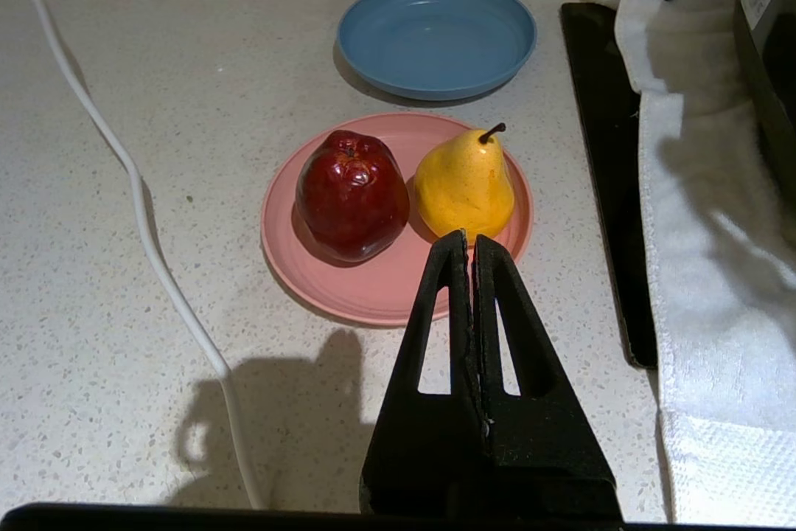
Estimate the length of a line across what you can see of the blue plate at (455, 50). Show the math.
Physical size ≈ 17.3 cm
Edges: (340, 50), (532, 50)
Apparent size = 532 − 340 = 192 px
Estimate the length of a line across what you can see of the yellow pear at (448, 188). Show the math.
Physical size ≈ 5.9 cm
Edges: (415, 193), (510, 180)
Apparent size = √((510 − 415)² + (193 − 180)²) = 96 px
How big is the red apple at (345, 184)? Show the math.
Physical size ≈ 7.1 cm
Edges: (321, 144), (384, 248)
Apparent size = √((384 − 321)² + (248 − 144)²) = 122 px
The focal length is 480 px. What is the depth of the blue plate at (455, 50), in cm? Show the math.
Depth = focal length × physical size ÷ apparent size = 480 × 17.3 ÷ 192 = 43.2 cm
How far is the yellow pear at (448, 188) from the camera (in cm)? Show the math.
Depth = focal length × physical size ÷ apparent size = 480 × 5.9 ÷ 96 = 29.5 cm
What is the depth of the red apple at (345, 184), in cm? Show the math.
Depth = focal length × physical size ÷ apparent size = 480 × 7.1 ÷ 122 = 27.9 cm
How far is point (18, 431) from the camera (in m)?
0.258
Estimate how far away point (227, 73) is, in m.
0.427
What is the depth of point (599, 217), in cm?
35.0
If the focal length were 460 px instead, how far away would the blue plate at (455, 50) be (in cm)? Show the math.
Depth = focal length × physical size ÷ apparent size = 460 × 17.3 ÷ 192 = 41.4 cm
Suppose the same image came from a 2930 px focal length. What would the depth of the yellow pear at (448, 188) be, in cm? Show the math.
Depth = focal length × physical size ÷ apparent size = 2930 × 5.9 ÷ 96 = 180.1 cm
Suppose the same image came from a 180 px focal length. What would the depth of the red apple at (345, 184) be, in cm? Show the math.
Depth = focal length × physical size ÷ apparent size = 180 × 7.1 ÷ 122 = 10.5 cm
